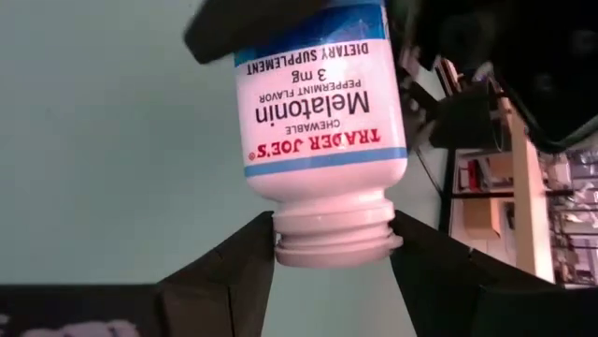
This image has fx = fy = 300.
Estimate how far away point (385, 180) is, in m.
0.089
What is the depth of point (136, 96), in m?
0.160
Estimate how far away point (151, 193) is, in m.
0.161
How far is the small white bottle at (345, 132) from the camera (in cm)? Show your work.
Actual span ≈ 4.8 cm
Endpoints: (243, 147), (402, 125)
Span in pixels = √((402 − 243)² + (147 − 125)²) = 161 px
Depth = focal length × actual span ÷ span in pixels = 300 × 4.8 ÷ 161 = 8.9 cm
